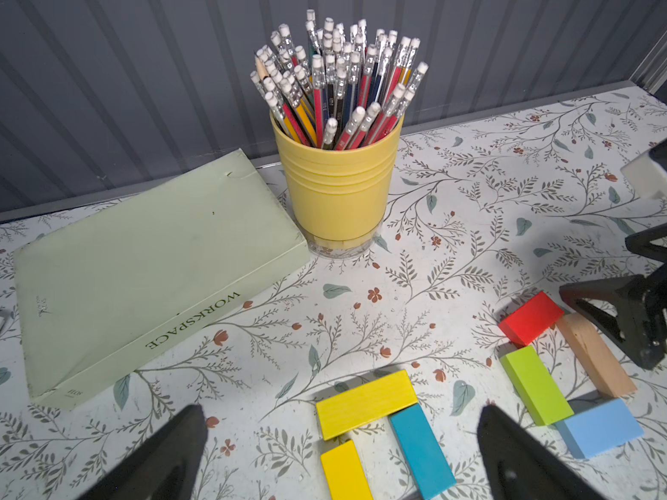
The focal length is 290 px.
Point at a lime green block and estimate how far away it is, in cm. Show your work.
Position in the image: (532, 381)
Opposite edges: (521, 396), (551, 377)
Apparent size = √((551 − 521)² + (396 − 377)²) = 36 px
True size ≈ 3.3 cm
Distance from the camera = focal length × true size ÷ apparent size = 290 × 3.3 ÷ 36 = 26.6 cm
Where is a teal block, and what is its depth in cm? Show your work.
Position in the image: (432, 474)
Opposite edges: (406, 459), (438, 444)
Apparent size = √((438 − 406)² + (459 − 444)²) = 35 px
True size ≈ 3.0 cm
Distance from the camera = focal length × true size ÷ apparent size = 290 × 3.0 ÷ 35 = 24.9 cm
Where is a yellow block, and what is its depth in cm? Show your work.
Position in the image: (384, 396)
Opposite edges: (320, 422), (411, 385)
Apparent size = √((411 − 320)² + (422 − 385)²) = 98 px
True size ≈ 8.8 cm
Distance from the camera = focal length × true size ÷ apparent size = 290 × 8.8 ÷ 98 = 26.0 cm
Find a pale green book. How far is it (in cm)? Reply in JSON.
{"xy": [136, 275], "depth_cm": 29.9}
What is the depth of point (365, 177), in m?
0.244
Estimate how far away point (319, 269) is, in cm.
34.7
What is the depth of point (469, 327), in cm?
30.7
